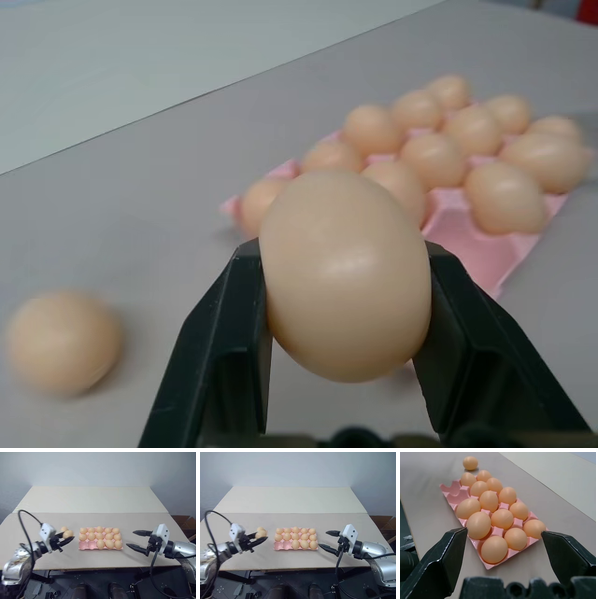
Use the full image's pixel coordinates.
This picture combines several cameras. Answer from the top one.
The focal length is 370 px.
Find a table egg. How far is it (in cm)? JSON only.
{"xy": [61, 342], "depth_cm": 13.9}
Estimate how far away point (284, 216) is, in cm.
7.9
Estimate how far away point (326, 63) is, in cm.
39.7
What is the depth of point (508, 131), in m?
0.255
